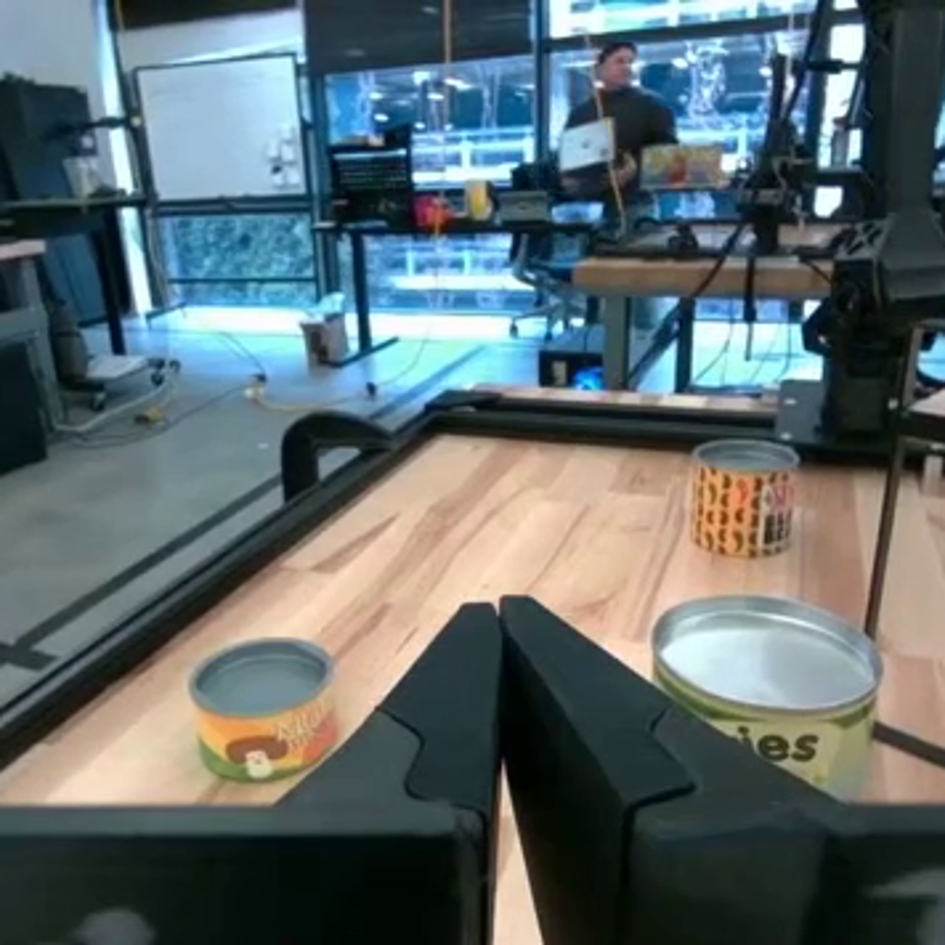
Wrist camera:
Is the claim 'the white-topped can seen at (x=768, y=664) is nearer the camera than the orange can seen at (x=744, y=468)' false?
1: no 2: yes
1
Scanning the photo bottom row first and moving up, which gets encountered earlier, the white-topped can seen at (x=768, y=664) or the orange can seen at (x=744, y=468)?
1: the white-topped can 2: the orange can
1
